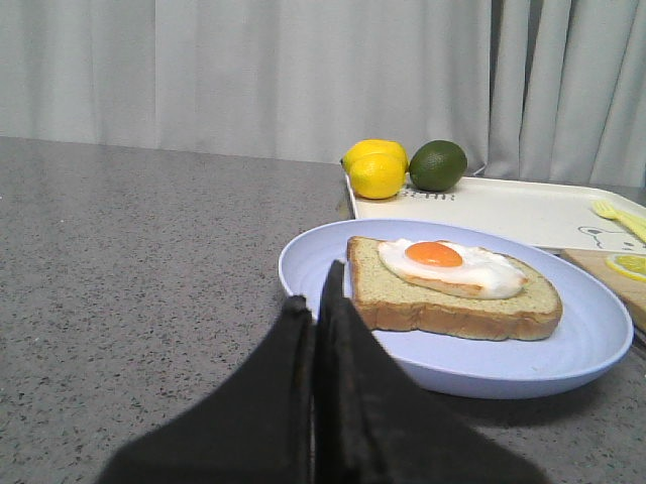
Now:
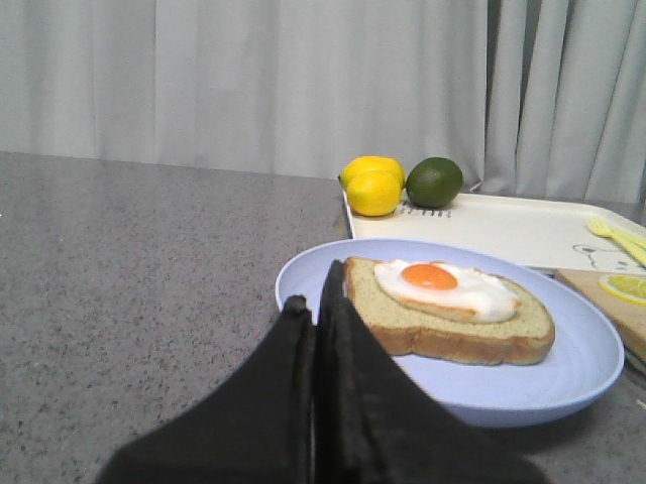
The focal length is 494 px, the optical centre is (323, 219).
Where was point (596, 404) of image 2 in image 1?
[604, 378]
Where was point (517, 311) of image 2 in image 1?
[523, 287]
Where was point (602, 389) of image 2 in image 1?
[610, 363]
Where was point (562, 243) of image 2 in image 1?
[567, 225]
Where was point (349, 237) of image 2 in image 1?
[352, 218]
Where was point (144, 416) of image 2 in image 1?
[147, 389]
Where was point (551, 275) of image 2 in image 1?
[557, 254]
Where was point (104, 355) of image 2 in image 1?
[105, 330]
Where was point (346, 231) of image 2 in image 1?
[349, 213]
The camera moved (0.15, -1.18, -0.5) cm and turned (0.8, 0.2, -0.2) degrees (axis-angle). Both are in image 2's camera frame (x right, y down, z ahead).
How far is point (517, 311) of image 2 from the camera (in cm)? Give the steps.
Same point in image 1: (523, 287)
Lens distortion: small
Without the rotation = (523, 287) rotated by (-0.8, -0.2, 0.2) degrees = (521, 295)
Parallax in y = 295 - 311 = -16 px
Pixels from centre = 295 - 219 = 76 px
Depth = (focal length * move down - pixels from centre * move ahead) / parallax = (494 * (-1.18) - 76 * (-0.5)) / (-16) = (-582.92 - (-38)) / (-16) = -544.92 / (-16) = 34.1 cm
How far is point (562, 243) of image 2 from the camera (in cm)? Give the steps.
Same point in image 1: (567, 225)
Lens distortion: small
Without the rotation = (567, 225) rotated by (-0.8, -0.2, 0.2) degrees = (565, 233)
Parallax in y = 233 - 243 = -10 px
Pixels from centre = 233 - 219 = 14 px
Depth = (focal length * move down - pixels from centre * move ahead) / parallax = (494 * (-1.18) - 14 * (-0.5)) / (-10) = (-582.92 - (-7)) / (-10) = -575.92 / (-10) = 57.6 cm
